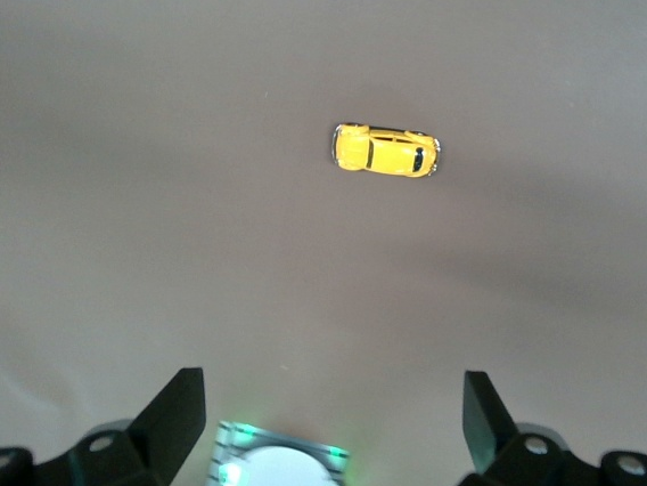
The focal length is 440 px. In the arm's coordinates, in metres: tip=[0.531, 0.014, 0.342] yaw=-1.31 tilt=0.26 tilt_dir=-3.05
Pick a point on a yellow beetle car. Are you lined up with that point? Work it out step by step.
Yellow beetle car: at (381, 150)
Where the gripper would land: (367, 165)
Gap right in the image ≈ 0.014 m
Gap up in the image ≈ 0.017 m
Image right, in the arm's axes = (cos(yaw), sin(yaw)) = (cos(-1.31), sin(-1.31)) = (0.258, -0.966)
Image up, in the arm's axes = (-sin(yaw), cos(yaw)) = (0.966, 0.258)
Move = gap right × image right + gap up × image up = 0.014 × (0.258, -0.966) + 0.017 × (0.966, 0.258) = (0.020, -0.009) m
New position = tip + move = (0.531, 0.014) + (0.020, -0.009) = (0.551, 0.005) m
Length of the move = √(0.020² + (-0.009)²) = 0.022 m
Lined up (within 0.02 m)? 0.022 ≥ 0.02, so no
